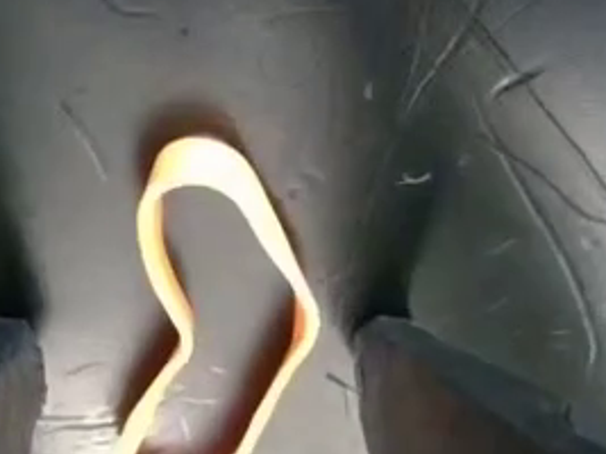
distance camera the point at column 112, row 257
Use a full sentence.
The range from the camera to the point at column 112, row 257 is 9.6 centimeters.

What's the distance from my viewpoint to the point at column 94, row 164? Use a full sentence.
Along the camera's viewing axis, the point at column 94, row 164 is 8.8 centimeters out.

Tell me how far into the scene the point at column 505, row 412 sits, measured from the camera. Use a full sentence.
The distance between the lens and the point at column 505, row 412 is 7.8 centimeters.

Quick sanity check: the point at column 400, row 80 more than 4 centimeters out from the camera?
yes

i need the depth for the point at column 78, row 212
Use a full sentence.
The distance from the camera to the point at column 78, row 212 is 9.1 centimeters.

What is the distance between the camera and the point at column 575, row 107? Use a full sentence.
Looking through the camera, the point at column 575, row 107 is about 9.6 centimeters away.

